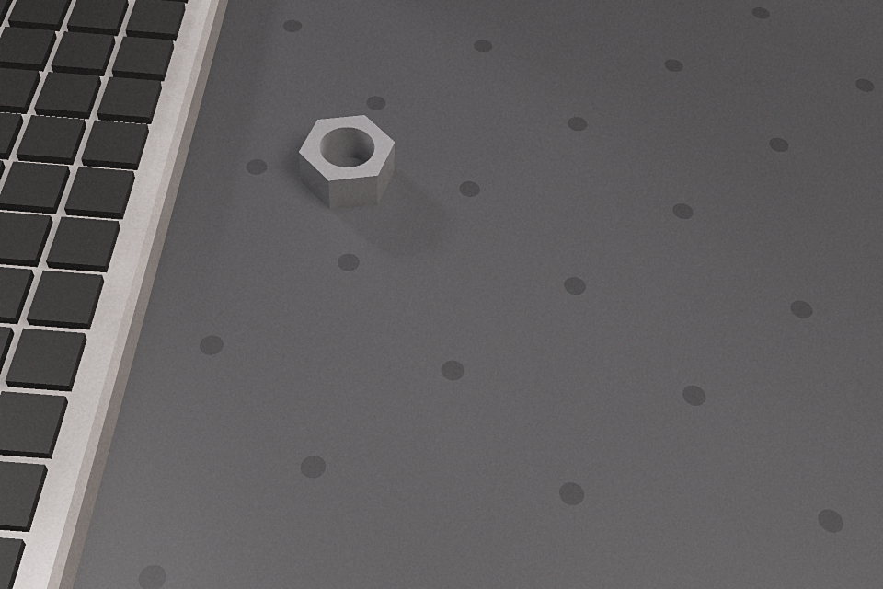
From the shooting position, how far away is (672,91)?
0.372 metres

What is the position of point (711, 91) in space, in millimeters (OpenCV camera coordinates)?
(94, -70, 373)

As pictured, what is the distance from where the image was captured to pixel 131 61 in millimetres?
340

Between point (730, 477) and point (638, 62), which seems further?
point (638, 62)

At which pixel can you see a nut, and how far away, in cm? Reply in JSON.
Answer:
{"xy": [347, 144], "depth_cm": 34.0}

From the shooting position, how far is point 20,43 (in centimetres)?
34.2

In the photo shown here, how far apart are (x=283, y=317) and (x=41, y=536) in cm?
8.9

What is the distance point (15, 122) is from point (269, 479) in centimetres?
13.7

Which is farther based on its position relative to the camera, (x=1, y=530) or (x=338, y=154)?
(x=338, y=154)

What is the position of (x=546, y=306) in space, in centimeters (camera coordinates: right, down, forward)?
(3.1, 0.4, 31.5)

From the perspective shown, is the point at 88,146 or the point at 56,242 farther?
the point at 88,146

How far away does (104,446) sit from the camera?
273 mm

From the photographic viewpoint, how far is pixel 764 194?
0.346 metres

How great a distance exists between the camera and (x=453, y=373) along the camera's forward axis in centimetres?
30.0

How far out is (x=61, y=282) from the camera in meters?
0.289

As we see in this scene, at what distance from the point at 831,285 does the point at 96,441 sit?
0.216 metres

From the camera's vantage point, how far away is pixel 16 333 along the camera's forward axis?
282 mm

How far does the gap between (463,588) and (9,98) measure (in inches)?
7.90
